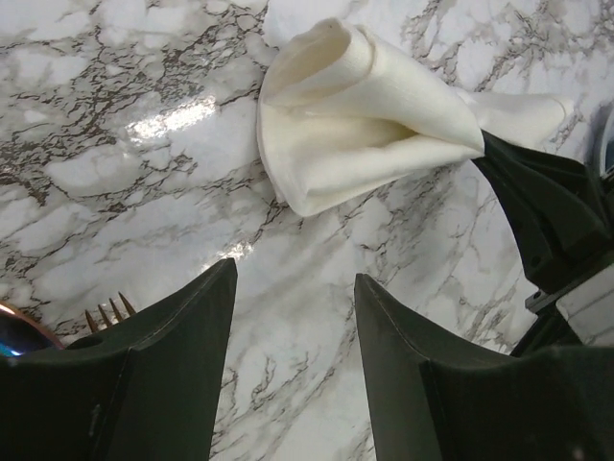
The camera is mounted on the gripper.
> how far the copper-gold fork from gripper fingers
10.6cm
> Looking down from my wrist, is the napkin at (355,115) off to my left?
no
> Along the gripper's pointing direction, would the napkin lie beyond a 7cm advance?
yes
